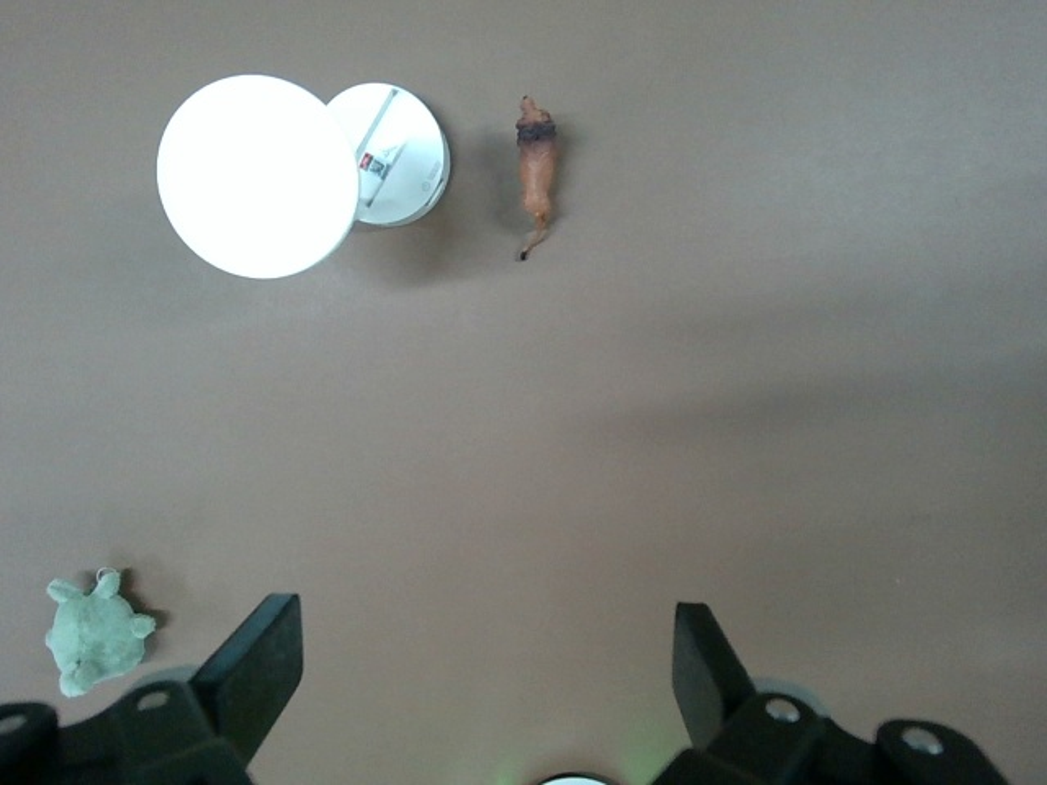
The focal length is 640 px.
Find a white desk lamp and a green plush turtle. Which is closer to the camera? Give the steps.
White desk lamp: at (267, 172), depth: about 37.8 cm
Green plush turtle: at (95, 638), depth: about 63.9 cm
Depths: 37.8 < 63.9
Closer: white desk lamp
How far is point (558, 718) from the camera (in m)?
0.69
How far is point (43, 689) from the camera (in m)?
0.70
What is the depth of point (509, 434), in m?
0.63
